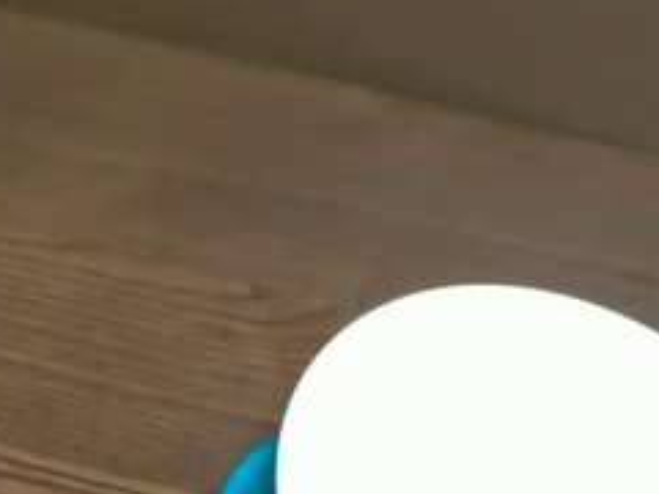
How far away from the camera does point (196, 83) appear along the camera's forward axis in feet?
1.868

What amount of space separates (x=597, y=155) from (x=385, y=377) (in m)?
0.325

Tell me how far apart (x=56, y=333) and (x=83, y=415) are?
1.84 inches

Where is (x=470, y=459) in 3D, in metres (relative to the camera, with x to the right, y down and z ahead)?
(0.051, 0.075, 0.320)

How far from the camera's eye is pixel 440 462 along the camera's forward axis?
316mm

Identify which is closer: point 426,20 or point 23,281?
point 23,281

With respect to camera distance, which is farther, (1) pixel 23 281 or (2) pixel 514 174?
(2) pixel 514 174

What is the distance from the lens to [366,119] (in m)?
0.568

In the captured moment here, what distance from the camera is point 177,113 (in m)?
0.529

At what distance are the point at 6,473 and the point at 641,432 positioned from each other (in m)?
0.221

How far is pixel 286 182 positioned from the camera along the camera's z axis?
484 millimetres

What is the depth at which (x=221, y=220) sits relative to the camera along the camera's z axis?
443mm

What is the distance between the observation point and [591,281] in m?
0.451

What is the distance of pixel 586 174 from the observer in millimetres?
555

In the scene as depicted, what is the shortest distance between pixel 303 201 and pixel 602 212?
178 millimetres

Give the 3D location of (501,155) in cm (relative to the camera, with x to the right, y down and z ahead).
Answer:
(10.9, -5.9, 55.9)

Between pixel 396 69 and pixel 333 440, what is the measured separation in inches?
14.48

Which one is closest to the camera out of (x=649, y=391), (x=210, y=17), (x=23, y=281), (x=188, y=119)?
(x=649, y=391)

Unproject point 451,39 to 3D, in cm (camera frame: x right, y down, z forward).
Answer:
(8.2, -13.9, 58.7)

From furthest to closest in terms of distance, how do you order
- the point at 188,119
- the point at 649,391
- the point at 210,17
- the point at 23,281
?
1. the point at 210,17
2. the point at 188,119
3. the point at 23,281
4. the point at 649,391

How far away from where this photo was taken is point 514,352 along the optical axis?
34.0cm

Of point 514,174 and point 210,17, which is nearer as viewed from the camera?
point 514,174

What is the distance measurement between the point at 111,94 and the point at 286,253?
0.600 ft
